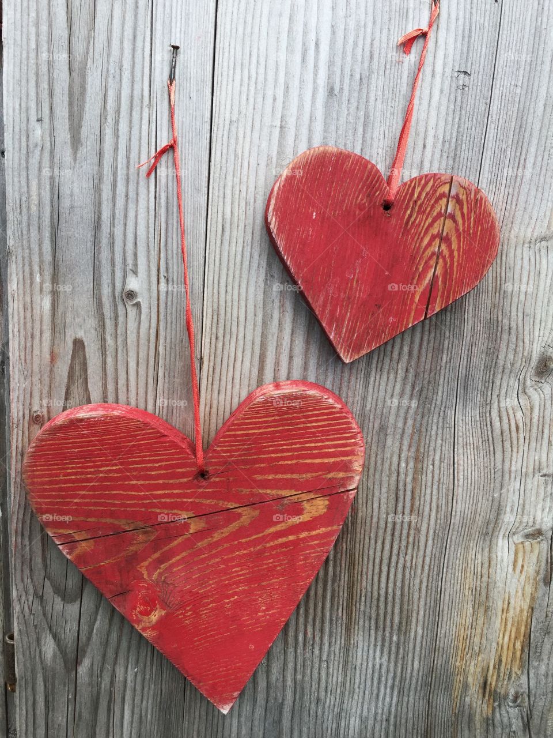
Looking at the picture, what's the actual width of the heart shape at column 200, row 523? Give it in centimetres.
My estimate is 17.6 centimetres.
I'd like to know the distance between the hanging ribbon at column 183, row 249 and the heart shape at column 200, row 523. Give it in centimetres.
Roughly 16.0 centimetres in a straight line.
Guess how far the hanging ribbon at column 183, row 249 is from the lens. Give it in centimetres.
37.2 centimetres from the camera.
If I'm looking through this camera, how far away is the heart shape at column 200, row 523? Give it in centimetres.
The depth is 37.3 centimetres.
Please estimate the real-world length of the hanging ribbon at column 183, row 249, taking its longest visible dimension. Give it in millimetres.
249 millimetres.
